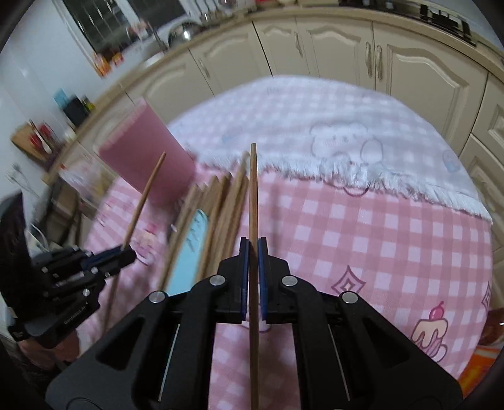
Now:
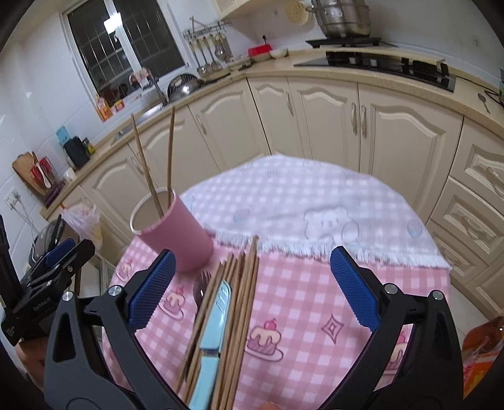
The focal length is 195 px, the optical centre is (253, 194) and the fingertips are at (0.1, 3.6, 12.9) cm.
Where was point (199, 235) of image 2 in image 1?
[176, 154]
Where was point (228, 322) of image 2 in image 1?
[200, 268]
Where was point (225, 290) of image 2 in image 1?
[200, 223]
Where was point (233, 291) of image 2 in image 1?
[210, 225]
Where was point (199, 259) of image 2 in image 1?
[176, 186]
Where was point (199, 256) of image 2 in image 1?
[175, 182]
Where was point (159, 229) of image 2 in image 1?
[121, 144]
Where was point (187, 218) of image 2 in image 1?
[160, 132]
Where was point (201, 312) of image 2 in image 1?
[169, 252]
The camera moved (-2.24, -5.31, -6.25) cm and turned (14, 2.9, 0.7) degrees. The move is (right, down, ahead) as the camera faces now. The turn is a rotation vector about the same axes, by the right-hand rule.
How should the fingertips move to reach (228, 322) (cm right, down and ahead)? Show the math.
Same point in image 1: (200, 268)
Lens distortion: large, but it has little effect on this depth
Without the rotation = (200, 268) rotated by (-14, -2.9, -0.7) degrees = (182, 332)
Disparity in x = 182 - 228 = -46 px
Pixels from centre = 182 - 253 = -71 px
Depth = (focal length * move right - pixels from centre * move ahead) / disparity = (195 * (-2.24) - (-71) * (-6.25)) / (-46) = (-436.8 - 443.75) / (-46) = -880.55 / (-46) = 19.1 cm
Right of the camera: about -3.0 cm
Down from the camera: about 15.0 cm
Offset = (right, down, depth) - fingertips = (-3.0, 15.0, 19.1) - (0.1, 3.6, 12.9) = (-3.1, 11.4, 6.2) cm
Is that point where the fingertips would close? no
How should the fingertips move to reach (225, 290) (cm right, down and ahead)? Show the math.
Same point in image 1: (200, 223)
Lens distortion: small
Without the rotation = (200, 223) rotated by (-14, -2.9, -0.7) degrees = (186, 276)
Disparity in x = 186 - 225 = -39 px
Pixels from centre = 186 - 253 = -67 px
Depth = (focal length * move right - pixels from centre * move ahead) / disparity = (195 * (-2.24) - (-67) * (-6.25)) / (-39) = (-436.8 - 418.75) / (-39) = -855.55 / (-39) = 21.9 cm
Right of the camera: about -3.5 cm
Down from the camera: about 11.9 cm
Offset = (right, down, depth) - fingertips = (-3.5, 11.9, 21.9) - (0.1, 3.6, 12.9) = (-3.6, 8.3, 9.0) cm
Is that point where the fingertips would close? no
